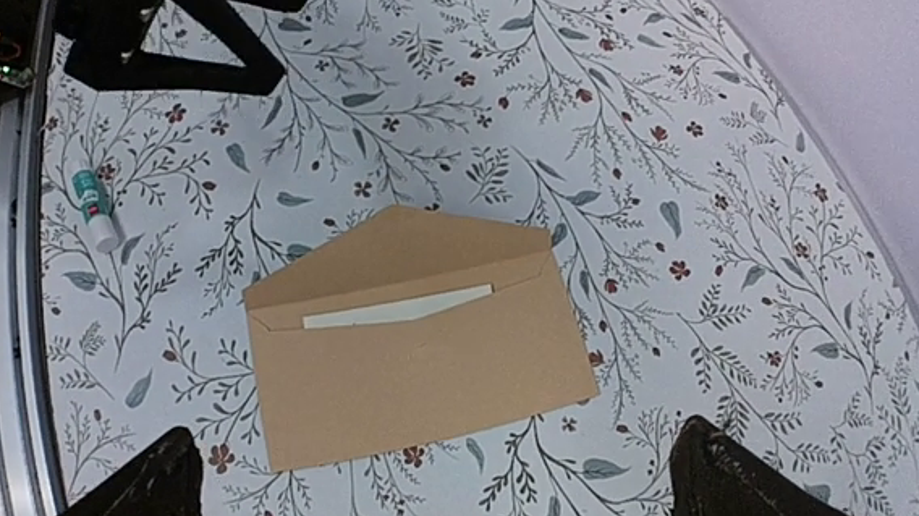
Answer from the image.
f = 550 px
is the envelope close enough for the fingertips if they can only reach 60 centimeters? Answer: Yes
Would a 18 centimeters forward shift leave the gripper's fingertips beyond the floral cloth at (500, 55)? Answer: No
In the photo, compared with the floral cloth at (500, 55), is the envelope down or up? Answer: Down
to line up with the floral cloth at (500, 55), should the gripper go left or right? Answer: Right
